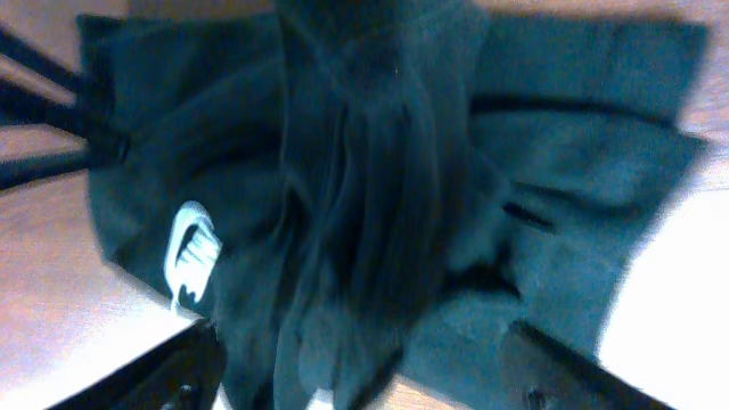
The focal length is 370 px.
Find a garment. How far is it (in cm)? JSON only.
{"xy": [486, 203], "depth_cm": 13.9}
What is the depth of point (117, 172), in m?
0.190
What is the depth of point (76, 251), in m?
0.266
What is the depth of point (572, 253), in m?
0.135
